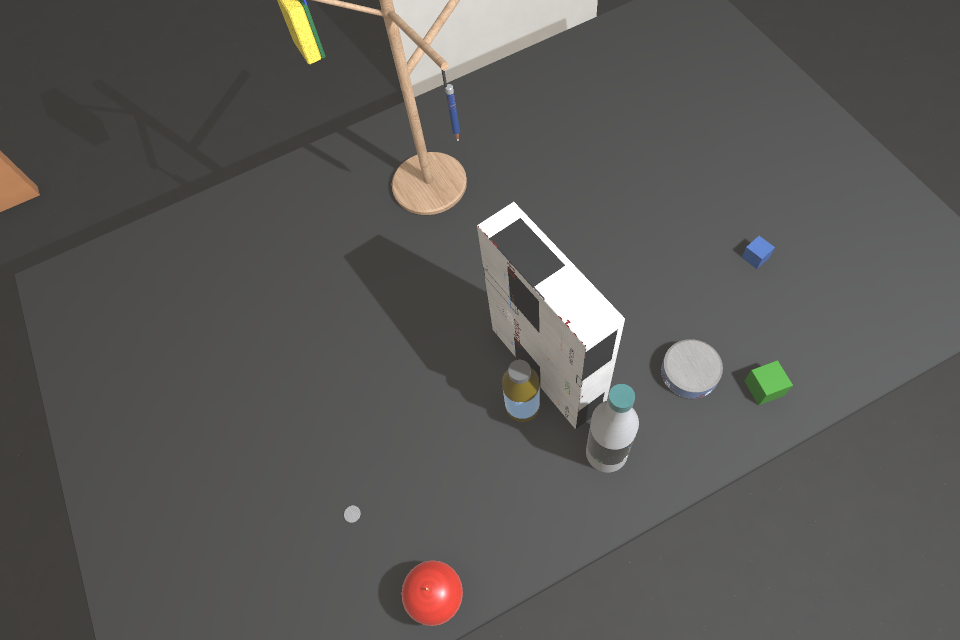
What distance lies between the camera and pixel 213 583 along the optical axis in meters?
0.979

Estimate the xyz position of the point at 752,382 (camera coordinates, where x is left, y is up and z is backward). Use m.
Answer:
(-0.399, -0.091, -1.021)

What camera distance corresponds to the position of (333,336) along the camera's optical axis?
44.90 inches

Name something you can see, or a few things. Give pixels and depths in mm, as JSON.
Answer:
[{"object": "can", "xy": [691, 368], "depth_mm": 1027}, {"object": "bottle", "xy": [612, 430], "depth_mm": 863}]

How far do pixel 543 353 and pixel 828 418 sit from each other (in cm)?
43.6

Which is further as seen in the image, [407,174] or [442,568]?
[407,174]

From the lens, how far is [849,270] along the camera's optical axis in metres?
1.116

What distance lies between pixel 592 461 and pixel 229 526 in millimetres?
533

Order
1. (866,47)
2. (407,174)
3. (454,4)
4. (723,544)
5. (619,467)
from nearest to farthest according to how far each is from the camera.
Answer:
(619,467) → (454,4) → (407,174) → (723,544) → (866,47)

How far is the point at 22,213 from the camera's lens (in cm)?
224.4

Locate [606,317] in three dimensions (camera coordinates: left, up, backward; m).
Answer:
(-0.143, 0.003, -0.788)

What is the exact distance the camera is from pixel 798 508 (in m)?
1.636

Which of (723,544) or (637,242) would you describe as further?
(723,544)

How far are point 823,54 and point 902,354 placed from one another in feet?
5.241

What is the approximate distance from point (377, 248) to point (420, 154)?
0.177m

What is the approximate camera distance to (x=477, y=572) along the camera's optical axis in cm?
95.6

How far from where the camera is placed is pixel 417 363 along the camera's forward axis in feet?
3.628

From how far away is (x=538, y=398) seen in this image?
1006 millimetres
